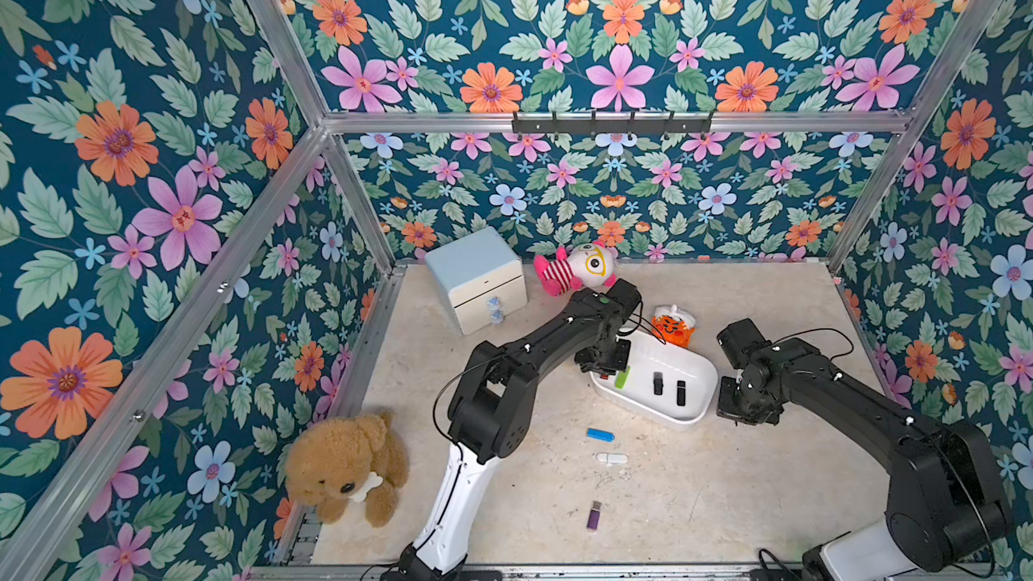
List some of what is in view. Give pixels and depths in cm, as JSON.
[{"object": "purple usb drive", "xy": [592, 521], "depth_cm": 82.8}, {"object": "brown teddy bear", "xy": [331, 463], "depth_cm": 69.9}, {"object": "black hook rail", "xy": [593, 126], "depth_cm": 94.1}]
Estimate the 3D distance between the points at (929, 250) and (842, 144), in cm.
28.1
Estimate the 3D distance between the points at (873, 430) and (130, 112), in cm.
95.8
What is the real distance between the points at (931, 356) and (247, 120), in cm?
133.3
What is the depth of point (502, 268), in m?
1.017
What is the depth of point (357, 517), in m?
0.829
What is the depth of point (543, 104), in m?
0.939
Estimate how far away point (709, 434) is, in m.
0.933
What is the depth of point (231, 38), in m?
0.743
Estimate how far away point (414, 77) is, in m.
0.892
